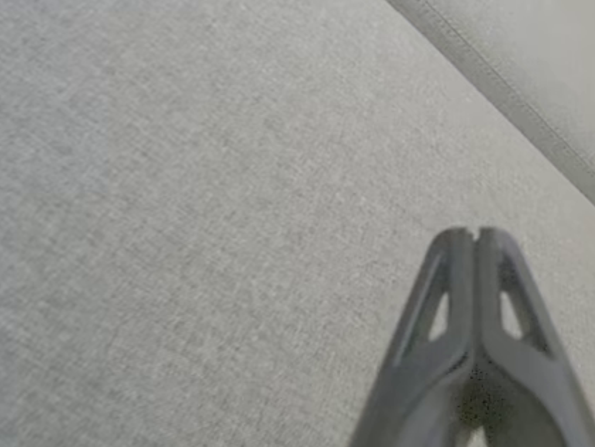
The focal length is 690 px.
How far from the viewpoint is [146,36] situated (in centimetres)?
25.7

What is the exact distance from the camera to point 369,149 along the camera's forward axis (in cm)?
30.3

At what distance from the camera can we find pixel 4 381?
6.83 inches

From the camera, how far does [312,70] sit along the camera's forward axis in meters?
0.31

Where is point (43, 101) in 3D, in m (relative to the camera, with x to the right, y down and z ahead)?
(-0.070, -0.035, 0.216)

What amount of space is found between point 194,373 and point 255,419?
0.02 meters

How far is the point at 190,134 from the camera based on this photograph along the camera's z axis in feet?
0.80

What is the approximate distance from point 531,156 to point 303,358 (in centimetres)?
29.1

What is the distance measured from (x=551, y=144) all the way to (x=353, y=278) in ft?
1.52

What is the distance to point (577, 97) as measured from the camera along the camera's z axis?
67.6 cm

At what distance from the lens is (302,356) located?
0.733 feet

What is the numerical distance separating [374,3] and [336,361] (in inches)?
10.50

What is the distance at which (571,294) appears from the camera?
0.35 meters

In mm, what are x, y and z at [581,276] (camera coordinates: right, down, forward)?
(160, 31, 373)

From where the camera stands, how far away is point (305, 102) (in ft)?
0.96

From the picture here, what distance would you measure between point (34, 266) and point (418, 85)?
0.25 metres

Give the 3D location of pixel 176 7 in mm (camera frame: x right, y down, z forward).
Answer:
(-44, -82, 276)
